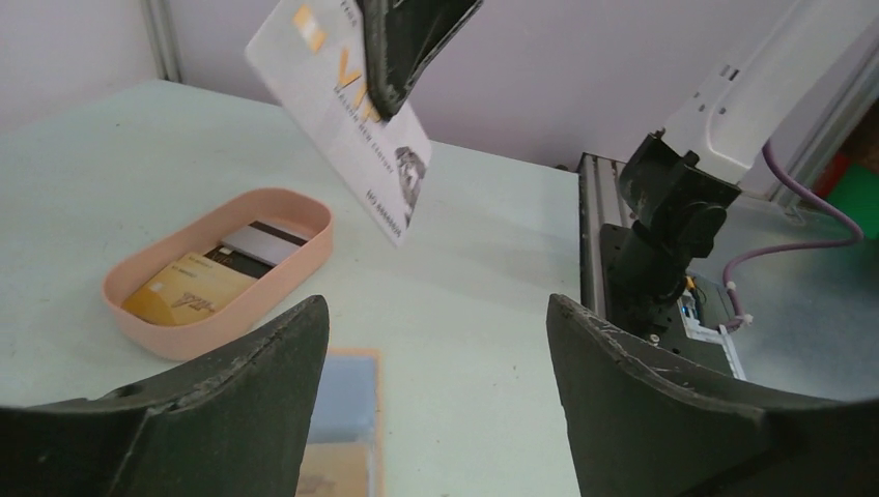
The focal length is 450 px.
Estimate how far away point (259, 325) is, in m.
0.354
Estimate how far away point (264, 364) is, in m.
0.095
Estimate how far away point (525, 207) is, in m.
0.562
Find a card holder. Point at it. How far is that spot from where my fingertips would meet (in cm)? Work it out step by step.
Where the fingertips would meet: pixel (437, 303), depth ≈ 14.9 cm
Card holder: pixel (279, 206), depth ≈ 44.9 cm
Forward = object depth − fingertip depth = 44.9 − 14.9 = 30.0 cm
Right of the fingertips ≈ -16.2 cm
Down from the fingertips ≈ -6.2 cm
Total distance = √(forward² + right² + down²) = √(30.0² + (-16.2)² + (-6.2)²) = 34.7 cm
